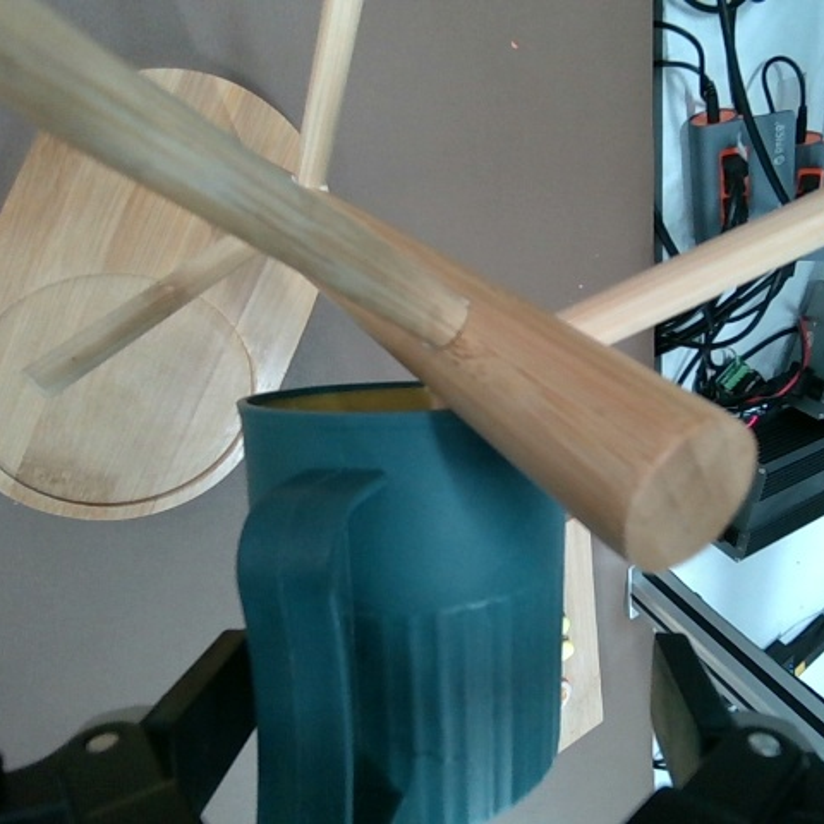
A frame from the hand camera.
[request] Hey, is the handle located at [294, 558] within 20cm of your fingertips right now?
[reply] Yes.
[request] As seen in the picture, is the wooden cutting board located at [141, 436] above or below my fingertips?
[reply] Above.
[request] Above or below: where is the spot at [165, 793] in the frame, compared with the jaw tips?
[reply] Below.
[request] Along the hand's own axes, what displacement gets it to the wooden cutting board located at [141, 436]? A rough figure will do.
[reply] 0.17m to the left; 0.04m up; 0.17m forward.
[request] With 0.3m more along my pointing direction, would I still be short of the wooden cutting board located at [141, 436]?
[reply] No.
